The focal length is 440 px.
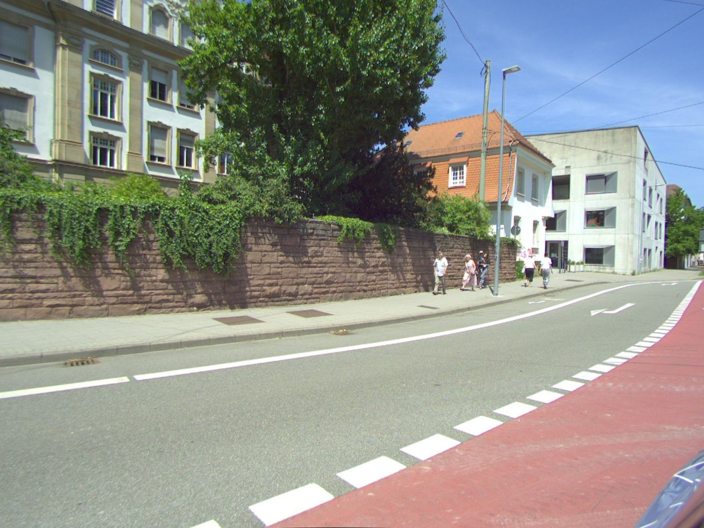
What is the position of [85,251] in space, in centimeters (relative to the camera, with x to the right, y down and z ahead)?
(-558, -25, 895)

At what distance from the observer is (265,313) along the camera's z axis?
34.7 feet

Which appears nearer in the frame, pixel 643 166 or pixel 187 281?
pixel 187 281

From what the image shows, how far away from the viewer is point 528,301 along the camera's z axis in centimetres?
1607

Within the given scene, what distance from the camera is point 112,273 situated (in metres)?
9.32

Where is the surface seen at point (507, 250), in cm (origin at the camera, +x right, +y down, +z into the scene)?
(870, -74, 2471)

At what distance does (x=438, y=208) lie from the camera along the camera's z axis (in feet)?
70.9

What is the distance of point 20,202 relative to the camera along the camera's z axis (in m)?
8.31

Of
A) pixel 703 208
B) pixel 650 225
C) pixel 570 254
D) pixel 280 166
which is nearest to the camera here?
pixel 280 166

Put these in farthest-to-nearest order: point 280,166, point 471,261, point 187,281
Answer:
1. point 471,261
2. point 280,166
3. point 187,281

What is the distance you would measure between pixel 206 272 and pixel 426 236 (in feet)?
31.3

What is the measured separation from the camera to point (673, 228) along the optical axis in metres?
67.7

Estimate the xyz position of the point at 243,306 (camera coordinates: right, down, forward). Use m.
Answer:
(-2.80, 1.06, 11.23)

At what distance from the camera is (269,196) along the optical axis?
11.5 metres

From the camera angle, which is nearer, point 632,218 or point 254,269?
point 254,269

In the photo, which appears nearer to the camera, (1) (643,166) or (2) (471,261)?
(2) (471,261)

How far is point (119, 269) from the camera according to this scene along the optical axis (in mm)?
9369

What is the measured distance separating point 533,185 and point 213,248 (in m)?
26.6

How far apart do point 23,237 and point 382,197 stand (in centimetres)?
1372

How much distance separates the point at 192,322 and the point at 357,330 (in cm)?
352

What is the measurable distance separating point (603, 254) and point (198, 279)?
50.4 m

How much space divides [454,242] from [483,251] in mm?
1884

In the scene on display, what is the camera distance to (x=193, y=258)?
10.2 metres
